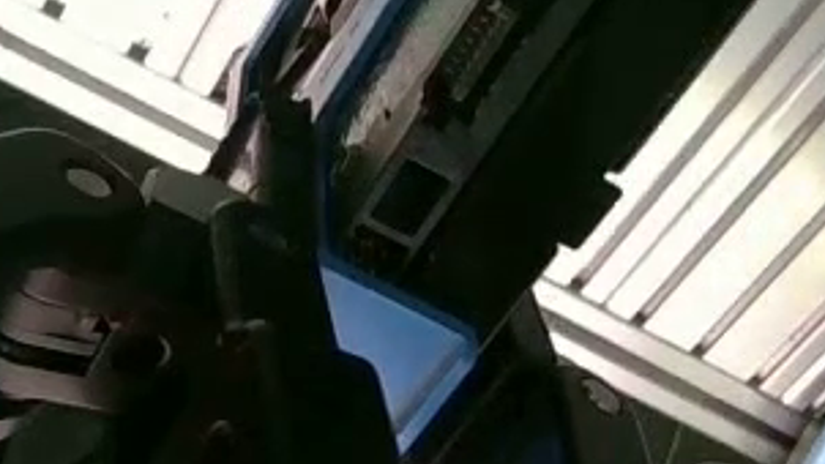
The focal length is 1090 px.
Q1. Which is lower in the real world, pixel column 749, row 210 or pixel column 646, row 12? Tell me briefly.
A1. Pixel column 749, row 210 is lower.

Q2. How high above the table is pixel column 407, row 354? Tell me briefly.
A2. It's 14.0 inches up.

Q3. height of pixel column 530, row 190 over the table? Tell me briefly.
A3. It's 13.8 inches up.

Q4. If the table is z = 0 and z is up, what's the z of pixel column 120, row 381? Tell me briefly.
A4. Its height is 14.4 inches.

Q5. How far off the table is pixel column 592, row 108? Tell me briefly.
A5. It's 13.8 inches up.

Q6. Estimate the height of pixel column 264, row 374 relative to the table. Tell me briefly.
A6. It's 15.0 inches up.

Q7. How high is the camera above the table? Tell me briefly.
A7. It's 17.9 inches up.

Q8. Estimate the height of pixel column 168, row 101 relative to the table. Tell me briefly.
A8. Its height is 0.0 inches.

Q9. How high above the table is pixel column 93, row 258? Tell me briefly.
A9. It's 14.3 inches up.

